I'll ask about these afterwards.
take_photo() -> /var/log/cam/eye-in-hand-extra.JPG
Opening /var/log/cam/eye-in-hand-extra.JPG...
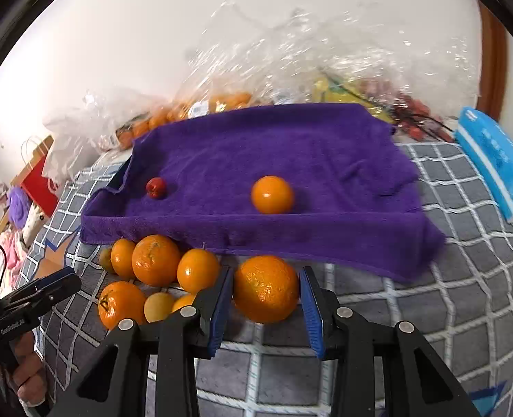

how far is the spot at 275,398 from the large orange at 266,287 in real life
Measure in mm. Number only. 70
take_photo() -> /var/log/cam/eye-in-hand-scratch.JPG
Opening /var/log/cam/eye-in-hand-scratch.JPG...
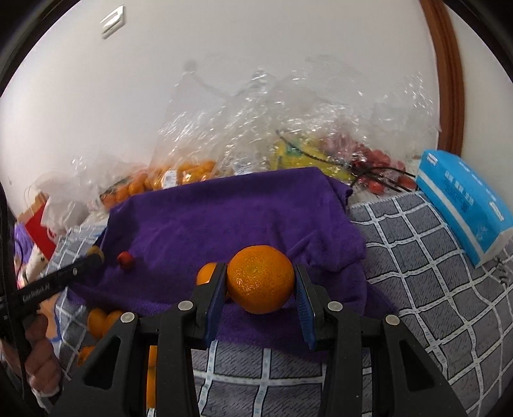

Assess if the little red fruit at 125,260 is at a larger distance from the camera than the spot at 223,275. yes
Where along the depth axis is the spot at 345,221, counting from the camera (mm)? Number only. 162
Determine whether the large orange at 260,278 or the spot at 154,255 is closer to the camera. large orange at 260,278
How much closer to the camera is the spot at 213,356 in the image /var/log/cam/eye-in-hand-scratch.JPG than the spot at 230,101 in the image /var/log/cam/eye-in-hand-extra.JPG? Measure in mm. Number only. 212
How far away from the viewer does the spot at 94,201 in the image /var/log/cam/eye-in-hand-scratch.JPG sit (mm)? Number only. 344
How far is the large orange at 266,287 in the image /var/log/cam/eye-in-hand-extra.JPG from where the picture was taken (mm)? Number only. 101
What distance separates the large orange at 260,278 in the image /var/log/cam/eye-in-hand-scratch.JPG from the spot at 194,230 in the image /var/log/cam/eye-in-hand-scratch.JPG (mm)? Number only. 174
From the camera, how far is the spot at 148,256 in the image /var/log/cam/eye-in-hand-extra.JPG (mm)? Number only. 142
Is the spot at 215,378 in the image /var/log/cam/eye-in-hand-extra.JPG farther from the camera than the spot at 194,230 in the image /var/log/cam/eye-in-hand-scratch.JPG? no
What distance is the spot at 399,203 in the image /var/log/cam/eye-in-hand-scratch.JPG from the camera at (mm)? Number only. 205
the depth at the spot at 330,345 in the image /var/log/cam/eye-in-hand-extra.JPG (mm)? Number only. 61
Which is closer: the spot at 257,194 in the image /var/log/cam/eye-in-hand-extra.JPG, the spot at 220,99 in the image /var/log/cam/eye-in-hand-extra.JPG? spot at 257,194 in the image /var/log/cam/eye-in-hand-extra.JPG
